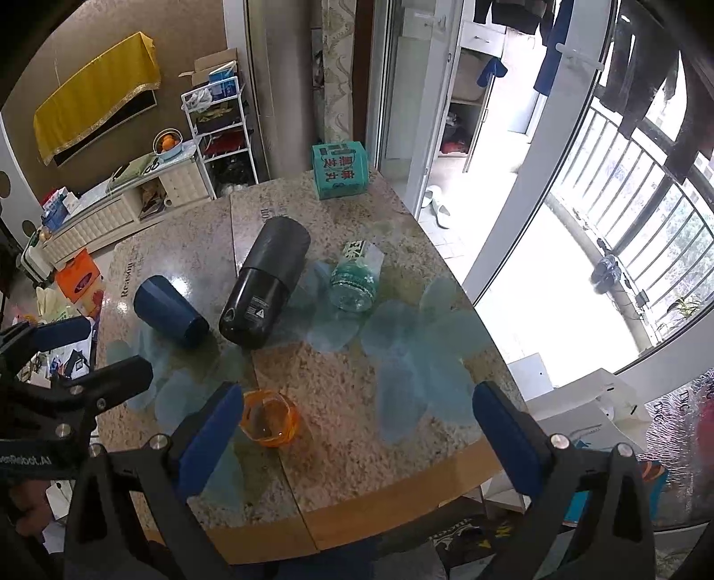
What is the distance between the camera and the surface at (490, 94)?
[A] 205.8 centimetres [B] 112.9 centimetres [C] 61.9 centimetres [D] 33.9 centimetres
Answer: [B] 112.9 centimetres
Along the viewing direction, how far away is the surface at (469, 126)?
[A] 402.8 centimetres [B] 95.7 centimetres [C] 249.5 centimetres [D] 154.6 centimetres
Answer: [D] 154.6 centimetres
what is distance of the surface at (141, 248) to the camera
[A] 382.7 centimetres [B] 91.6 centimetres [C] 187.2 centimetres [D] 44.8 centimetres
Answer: [D] 44.8 centimetres
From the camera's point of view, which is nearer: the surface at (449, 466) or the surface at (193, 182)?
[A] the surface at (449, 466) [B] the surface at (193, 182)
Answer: [A] the surface at (449, 466)
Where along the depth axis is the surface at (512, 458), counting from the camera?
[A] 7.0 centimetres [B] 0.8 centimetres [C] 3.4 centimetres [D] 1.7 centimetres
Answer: [A] 7.0 centimetres
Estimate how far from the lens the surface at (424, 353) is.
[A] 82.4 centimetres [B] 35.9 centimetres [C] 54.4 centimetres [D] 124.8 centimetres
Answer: [B] 35.9 centimetres
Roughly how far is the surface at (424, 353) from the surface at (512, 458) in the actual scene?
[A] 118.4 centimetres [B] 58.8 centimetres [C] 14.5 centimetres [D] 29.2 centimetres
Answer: [D] 29.2 centimetres
